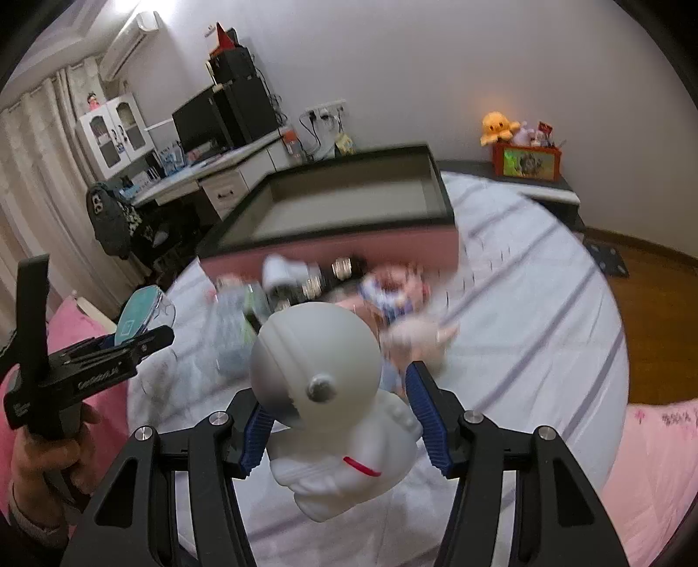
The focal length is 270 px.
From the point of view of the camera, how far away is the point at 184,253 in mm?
1832

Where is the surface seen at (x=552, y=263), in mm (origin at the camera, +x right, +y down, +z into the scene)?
(203, -35, 203)

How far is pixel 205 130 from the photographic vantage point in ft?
4.331

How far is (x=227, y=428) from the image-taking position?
71mm

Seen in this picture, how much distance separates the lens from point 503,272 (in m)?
0.214

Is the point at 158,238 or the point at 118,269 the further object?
the point at 118,269

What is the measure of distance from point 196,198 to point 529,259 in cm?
242.5

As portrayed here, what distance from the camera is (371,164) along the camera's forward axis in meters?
0.389

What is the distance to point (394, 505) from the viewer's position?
0.118 m

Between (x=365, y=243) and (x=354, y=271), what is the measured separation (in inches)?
1.09

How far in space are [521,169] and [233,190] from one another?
53.49 inches

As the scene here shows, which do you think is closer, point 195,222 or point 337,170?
point 337,170

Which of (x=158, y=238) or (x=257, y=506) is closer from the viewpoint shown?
(x=257, y=506)

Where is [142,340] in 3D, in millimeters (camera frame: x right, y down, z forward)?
(-161, 33, 170)

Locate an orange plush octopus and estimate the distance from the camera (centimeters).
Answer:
[497, 127], 84.1 centimeters

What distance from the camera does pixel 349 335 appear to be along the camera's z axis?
0.260ft

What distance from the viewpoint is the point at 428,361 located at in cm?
16.0

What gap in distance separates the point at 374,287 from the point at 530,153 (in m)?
1.165
